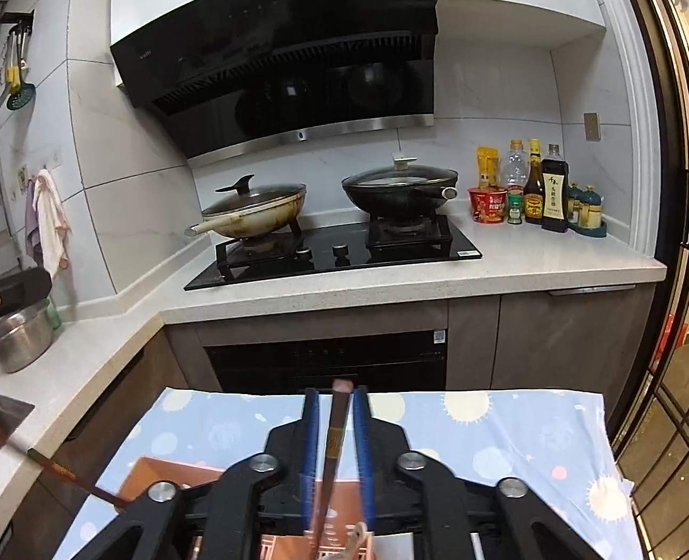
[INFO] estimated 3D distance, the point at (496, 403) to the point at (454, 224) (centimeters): 72.6
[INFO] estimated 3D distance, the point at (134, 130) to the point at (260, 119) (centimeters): 42.0
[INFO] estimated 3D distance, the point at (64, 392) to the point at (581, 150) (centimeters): 158.8
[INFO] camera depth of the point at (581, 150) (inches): 34.5
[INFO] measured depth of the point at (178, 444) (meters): 0.383
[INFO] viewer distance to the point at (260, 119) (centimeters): 98.9
